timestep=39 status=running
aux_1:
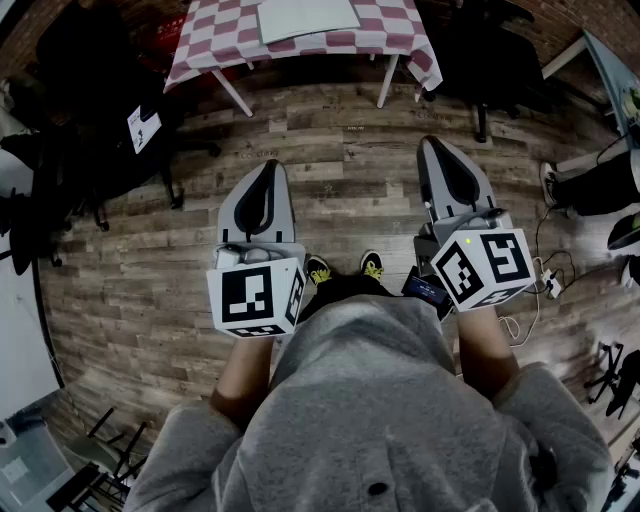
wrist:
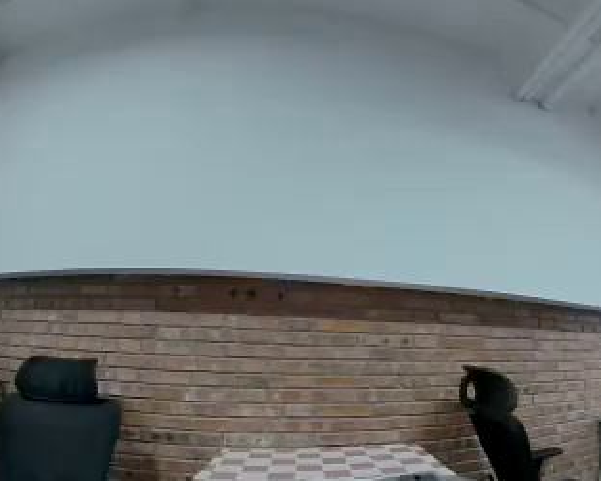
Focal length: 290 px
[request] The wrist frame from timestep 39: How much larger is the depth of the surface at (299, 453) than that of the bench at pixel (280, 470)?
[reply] Roughly 16.3cm
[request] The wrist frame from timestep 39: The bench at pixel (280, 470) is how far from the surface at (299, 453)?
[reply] Roughly 18.9cm
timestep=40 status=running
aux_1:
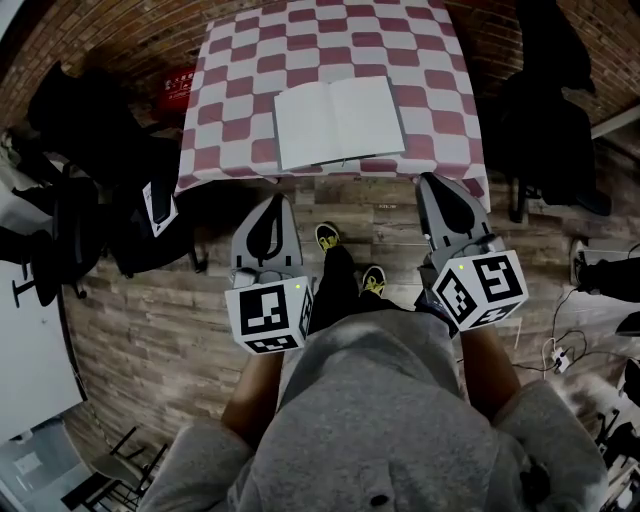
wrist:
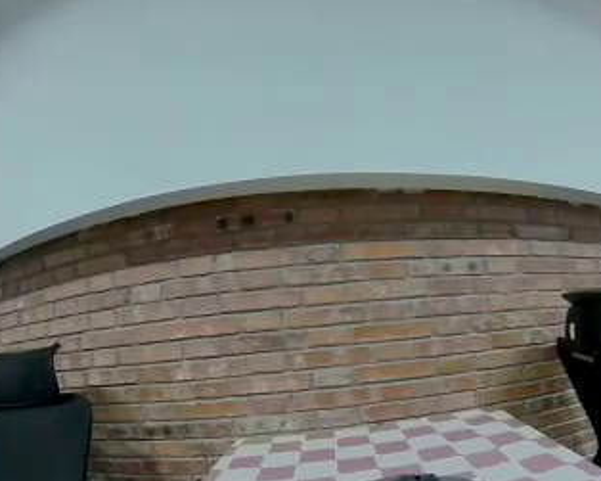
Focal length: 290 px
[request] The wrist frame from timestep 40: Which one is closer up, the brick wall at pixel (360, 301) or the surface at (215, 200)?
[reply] The brick wall at pixel (360, 301)
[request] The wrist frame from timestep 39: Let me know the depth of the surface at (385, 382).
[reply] Roughly 105.1cm
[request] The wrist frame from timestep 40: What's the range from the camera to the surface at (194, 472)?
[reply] Roughly 73.9cm
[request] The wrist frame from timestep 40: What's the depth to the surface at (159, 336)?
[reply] Roughly 86.0cm
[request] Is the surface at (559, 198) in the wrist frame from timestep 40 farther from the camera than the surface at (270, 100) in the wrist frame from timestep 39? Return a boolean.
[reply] False
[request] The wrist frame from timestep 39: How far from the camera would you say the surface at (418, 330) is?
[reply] Roughly 112.8cm
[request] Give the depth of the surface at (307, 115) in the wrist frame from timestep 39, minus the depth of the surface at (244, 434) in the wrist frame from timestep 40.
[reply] 65.4cm
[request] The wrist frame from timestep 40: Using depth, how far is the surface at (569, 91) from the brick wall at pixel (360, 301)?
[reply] Roughly 104.4cm
